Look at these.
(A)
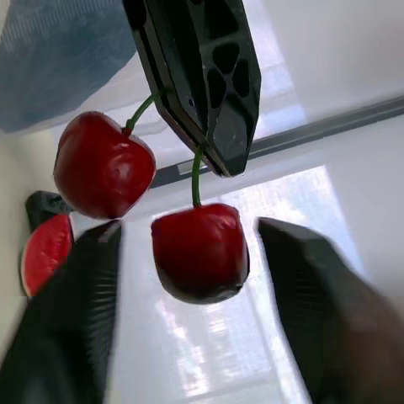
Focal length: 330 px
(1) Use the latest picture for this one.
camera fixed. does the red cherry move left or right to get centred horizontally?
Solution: right
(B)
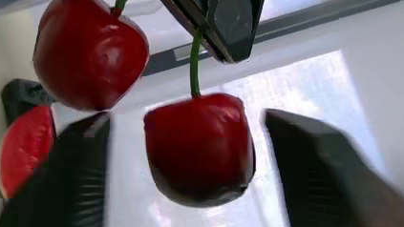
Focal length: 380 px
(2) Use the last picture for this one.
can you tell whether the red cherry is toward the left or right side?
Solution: left
